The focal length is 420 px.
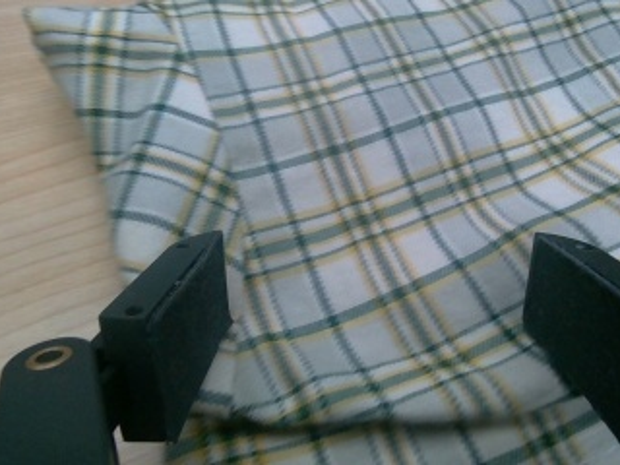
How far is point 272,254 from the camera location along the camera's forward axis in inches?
4.41

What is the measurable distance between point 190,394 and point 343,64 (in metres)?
0.110

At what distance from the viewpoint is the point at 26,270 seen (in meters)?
0.116

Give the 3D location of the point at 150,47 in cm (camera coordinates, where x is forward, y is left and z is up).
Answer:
(12.4, 4.6, 5.3)

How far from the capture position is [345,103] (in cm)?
13.2

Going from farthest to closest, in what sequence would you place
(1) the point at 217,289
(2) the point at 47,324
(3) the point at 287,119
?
(3) the point at 287,119 → (2) the point at 47,324 → (1) the point at 217,289

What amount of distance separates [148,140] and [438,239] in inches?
3.24

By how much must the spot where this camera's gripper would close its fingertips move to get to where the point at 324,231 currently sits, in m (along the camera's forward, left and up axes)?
(0.005, 0.013, 0.008)

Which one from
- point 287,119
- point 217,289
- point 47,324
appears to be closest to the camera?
point 217,289

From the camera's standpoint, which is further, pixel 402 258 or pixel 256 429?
pixel 402 258

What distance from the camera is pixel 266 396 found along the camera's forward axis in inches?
3.70

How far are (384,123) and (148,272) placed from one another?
85 mm

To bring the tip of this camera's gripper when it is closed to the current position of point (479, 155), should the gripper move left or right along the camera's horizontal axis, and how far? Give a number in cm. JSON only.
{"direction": "right", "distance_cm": 3.5}

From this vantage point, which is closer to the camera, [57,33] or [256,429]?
[256,429]

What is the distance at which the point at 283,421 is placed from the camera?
9.2 cm

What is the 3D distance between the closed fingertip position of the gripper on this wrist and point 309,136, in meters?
0.043

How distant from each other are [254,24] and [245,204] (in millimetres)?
70

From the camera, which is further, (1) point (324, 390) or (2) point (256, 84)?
(2) point (256, 84)

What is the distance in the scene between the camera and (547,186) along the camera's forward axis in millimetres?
122

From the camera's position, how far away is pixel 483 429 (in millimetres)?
92

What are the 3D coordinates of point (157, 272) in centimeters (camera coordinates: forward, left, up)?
(7.7, 2.7, -0.7)

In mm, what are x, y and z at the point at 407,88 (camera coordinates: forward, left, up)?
(135, -32, 47)

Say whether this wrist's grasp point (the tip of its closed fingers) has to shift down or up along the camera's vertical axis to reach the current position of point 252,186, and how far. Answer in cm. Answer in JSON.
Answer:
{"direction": "up", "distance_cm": 2.0}

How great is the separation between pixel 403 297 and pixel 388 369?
1.9cm

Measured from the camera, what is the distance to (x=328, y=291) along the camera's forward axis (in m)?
0.108

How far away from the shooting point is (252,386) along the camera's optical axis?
91mm

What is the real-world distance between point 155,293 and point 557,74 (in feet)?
0.485
